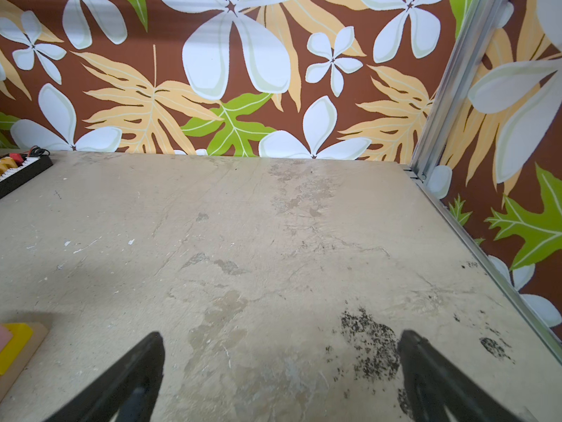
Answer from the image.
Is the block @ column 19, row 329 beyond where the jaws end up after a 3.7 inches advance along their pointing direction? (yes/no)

No

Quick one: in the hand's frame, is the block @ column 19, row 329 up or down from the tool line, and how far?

2.5 inches down

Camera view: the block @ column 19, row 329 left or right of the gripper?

Left

